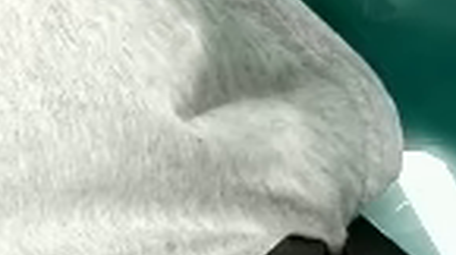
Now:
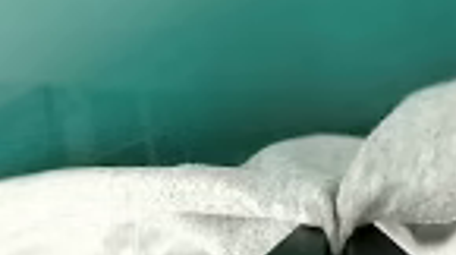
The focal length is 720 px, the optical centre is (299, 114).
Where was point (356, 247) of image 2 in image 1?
on the gripper
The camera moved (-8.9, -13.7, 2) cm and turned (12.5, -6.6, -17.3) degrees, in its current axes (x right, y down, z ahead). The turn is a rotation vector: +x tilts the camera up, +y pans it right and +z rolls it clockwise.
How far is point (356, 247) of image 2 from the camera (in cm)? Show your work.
In image 1: it moves with the camera, so can't triangulate
Estimated depth: about 14.2 cm
